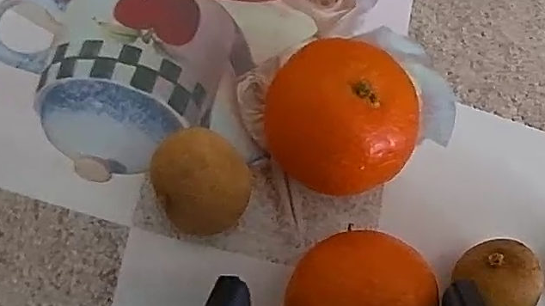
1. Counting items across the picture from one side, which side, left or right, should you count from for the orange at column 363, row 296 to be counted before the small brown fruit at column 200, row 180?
Right.
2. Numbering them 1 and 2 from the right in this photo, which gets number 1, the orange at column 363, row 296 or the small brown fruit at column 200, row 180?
The orange.
